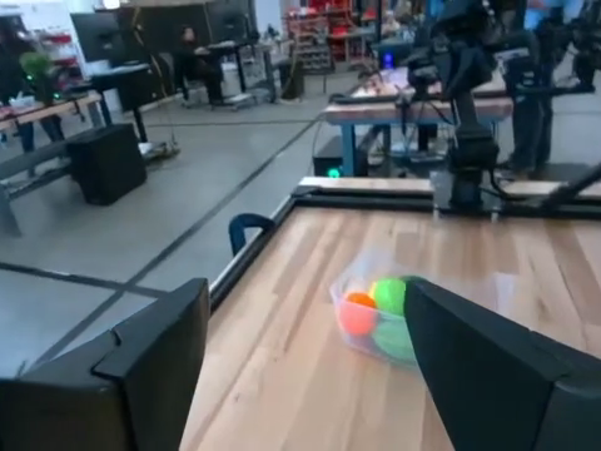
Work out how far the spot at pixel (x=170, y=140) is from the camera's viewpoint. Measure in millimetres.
4562 millimetres.
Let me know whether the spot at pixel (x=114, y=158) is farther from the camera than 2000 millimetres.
Yes.
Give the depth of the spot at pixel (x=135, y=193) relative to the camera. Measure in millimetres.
3469 millimetres.
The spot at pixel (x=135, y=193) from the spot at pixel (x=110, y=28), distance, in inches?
61.2 inches.
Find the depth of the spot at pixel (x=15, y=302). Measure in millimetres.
2171 millimetres.
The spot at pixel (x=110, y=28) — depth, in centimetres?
360.0 centimetres.
